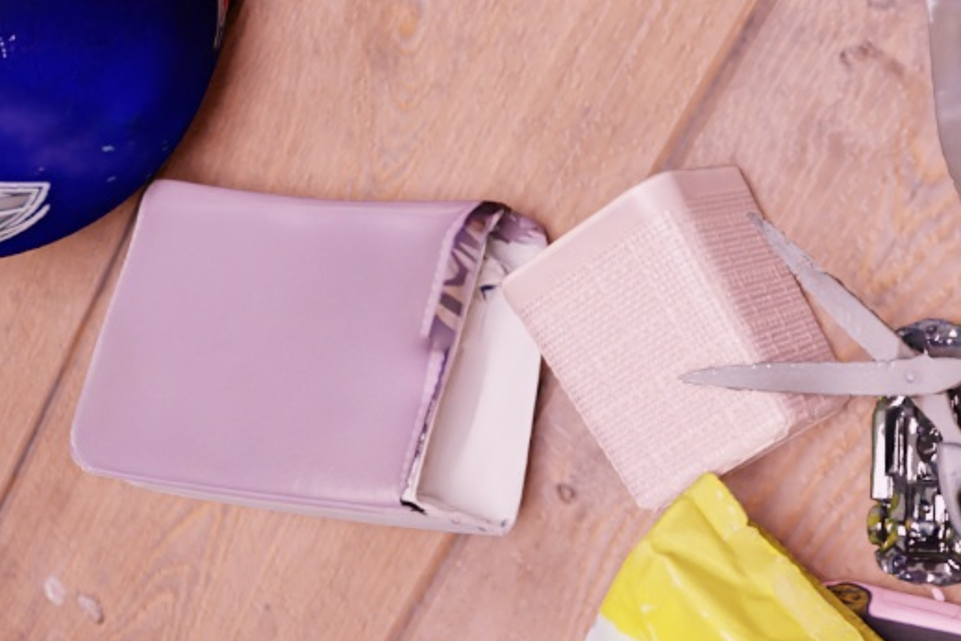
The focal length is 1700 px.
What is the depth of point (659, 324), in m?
0.643
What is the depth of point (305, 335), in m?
0.716
